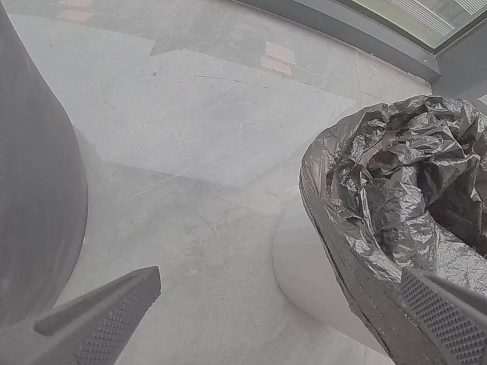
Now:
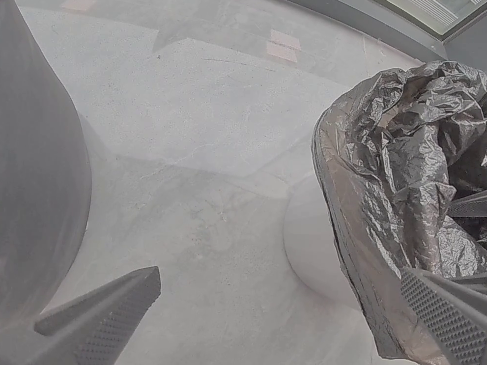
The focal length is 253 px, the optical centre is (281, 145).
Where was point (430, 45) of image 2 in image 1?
[423, 59]
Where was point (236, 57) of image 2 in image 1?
[230, 73]
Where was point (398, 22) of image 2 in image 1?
[392, 35]
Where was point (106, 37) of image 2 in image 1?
[102, 53]
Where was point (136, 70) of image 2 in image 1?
[132, 87]
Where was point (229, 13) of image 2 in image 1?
[224, 28]
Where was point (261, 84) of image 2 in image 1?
[254, 101]
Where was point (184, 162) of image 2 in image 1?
[178, 178]
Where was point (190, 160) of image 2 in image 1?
[184, 177]
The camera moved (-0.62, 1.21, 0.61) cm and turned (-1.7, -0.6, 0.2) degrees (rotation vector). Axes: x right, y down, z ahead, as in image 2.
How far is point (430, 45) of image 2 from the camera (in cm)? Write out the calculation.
Match in image 1: (423, 59)
Lens distortion: too large to triangulate
Estimated depth ≈ 56.1 cm
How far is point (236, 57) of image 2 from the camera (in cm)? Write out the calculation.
Match in image 1: (230, 73)
Lens distortion: small
Corrected for the turn = (230, 73) rotated by (1.7, 0.6, -0.2) degrees = (232, 65)
Parallax in y = 65 - 57 = 8 px, too small to triangulate
Estimated depth ≈ 35.6 cm
